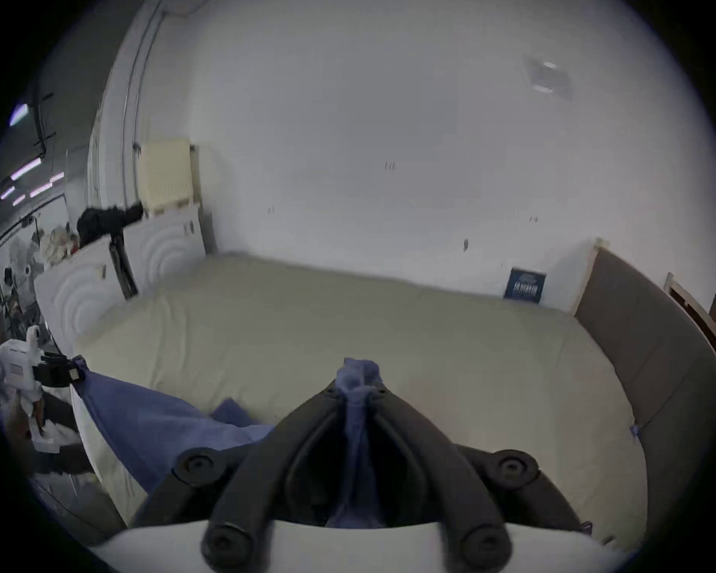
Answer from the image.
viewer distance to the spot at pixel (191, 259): 115.3 centimeters
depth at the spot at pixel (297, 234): 107.3 centimeters
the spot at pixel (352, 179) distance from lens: 85.8 centimeters
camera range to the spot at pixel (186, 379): 40.1 centimeters
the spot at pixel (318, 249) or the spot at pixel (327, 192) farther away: the spot at pixel (318, 249)
